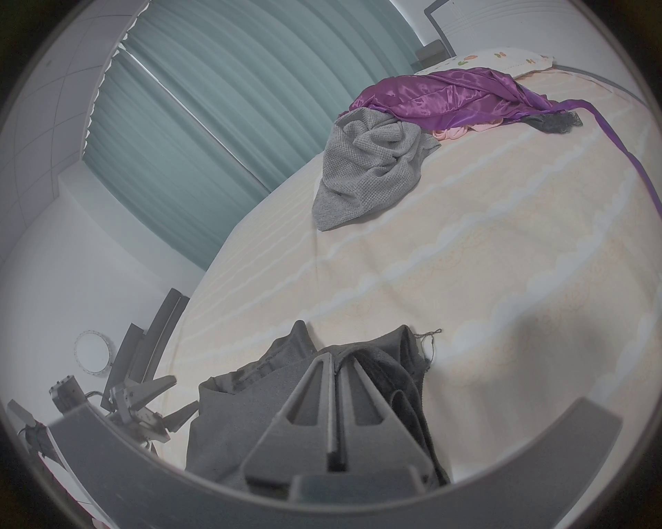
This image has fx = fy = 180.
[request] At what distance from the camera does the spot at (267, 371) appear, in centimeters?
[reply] 15.5 cm
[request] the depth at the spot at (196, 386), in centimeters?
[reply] 25.4 cm
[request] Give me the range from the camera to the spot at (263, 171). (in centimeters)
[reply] 137.1 cm
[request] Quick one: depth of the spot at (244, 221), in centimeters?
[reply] 116.0 cm
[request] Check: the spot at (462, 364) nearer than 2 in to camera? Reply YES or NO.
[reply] NO
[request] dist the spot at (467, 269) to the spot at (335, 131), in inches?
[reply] 9.3 in
